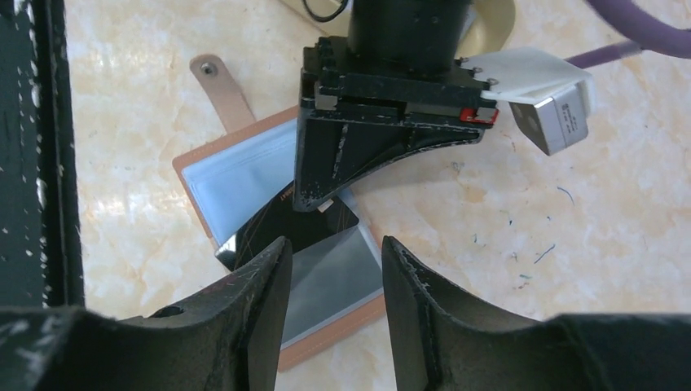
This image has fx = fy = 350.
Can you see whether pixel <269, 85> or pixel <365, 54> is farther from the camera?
pixel <269, 85>
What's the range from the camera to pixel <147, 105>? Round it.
24 cm
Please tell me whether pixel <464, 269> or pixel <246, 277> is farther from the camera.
pixel <464, 269>
